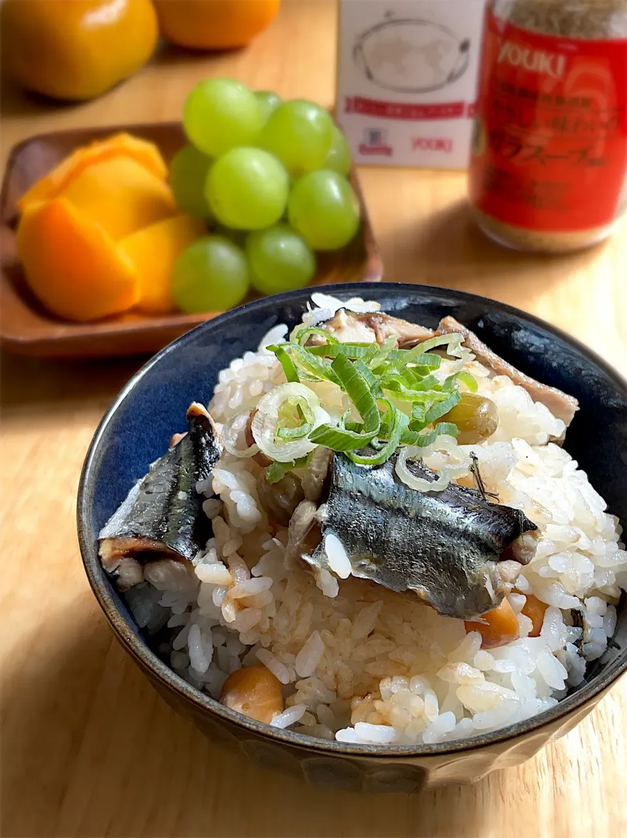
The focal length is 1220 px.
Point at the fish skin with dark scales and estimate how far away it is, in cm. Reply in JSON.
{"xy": [418, 536], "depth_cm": 25.8}
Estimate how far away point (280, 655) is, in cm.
27.2
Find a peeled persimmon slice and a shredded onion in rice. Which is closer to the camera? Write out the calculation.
Peeled persimmon slice: at (93, 157), depth ≈ 41.4 cm
Shredded onion in rice: at (271, 422), depth ≈ 27.5 cm
Compare the depths: 27.5 < 41.4
Closer: shredded onion in rice
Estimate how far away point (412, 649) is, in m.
0.267
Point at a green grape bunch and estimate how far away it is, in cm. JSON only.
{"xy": [258, 193], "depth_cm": 38.7}
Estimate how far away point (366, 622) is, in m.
0.269
